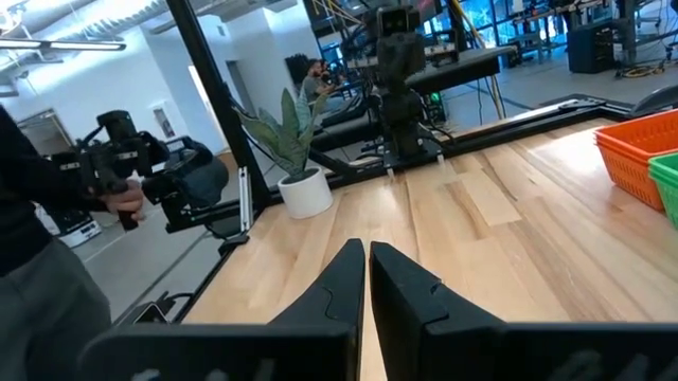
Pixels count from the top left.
<question>Moving forward 44 cm along where it's aimed, does the hand stay short of the orange basket at [627, 153]? True or false?</question>
<answer>false</answer>
<question>How far must the arm move sideways so the gripper is aligned with the orange basket at [627, 153]? I need it in cm.</question>
<answer>To line the gripper up with the orange basket at [627, 153], it needs to move 30.9 cm right.</answer>
